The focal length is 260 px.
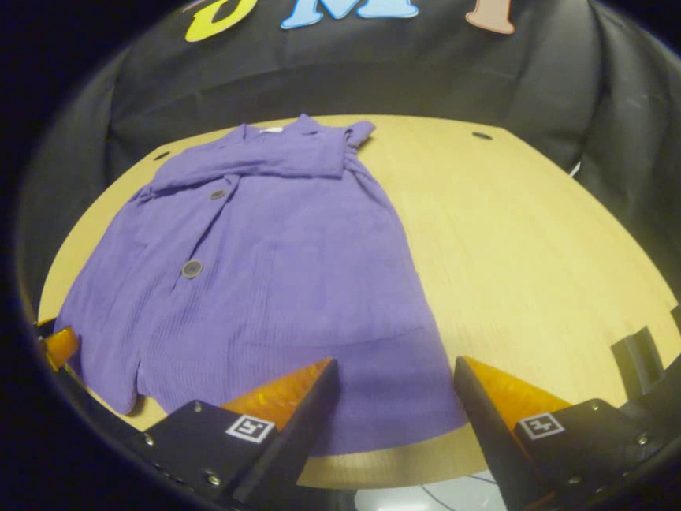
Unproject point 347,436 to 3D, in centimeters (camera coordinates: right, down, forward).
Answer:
(-0.4, 12.0, 11.4)

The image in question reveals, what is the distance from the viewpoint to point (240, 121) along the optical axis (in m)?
0.624

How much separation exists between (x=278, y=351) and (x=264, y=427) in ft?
0.300

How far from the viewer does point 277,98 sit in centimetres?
57.0

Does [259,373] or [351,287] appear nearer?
[259,373]

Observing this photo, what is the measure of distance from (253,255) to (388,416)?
0.185 metres

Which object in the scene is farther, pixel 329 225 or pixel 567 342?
pixel 329 225

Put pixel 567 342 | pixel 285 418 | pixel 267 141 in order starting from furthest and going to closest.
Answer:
1. pixel 267 141
2. pixel 567 342
3. pixel 285 418

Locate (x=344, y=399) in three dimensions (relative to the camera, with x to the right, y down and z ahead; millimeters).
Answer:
(-2, 99, 132)

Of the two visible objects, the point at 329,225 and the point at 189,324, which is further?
the point at 329,225

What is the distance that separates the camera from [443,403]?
0.121m

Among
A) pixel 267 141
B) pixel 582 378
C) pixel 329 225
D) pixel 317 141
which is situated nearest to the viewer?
pixel 582 378

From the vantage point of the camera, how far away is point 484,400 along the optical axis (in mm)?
81

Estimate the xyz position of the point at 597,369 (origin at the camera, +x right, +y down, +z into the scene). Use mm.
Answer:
(203, 111, 105)

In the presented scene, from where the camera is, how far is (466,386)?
10.7 centimetres

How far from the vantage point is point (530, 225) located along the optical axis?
0.795 ft

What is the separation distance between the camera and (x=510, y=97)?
47.7cm

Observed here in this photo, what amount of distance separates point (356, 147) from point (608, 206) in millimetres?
731

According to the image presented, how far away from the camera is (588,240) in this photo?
0.702 feet

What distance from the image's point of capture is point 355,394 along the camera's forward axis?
0.133 m

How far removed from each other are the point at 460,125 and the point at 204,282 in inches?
27.66

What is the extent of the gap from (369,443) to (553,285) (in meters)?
0.222

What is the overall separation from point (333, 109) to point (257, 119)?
0.753ft
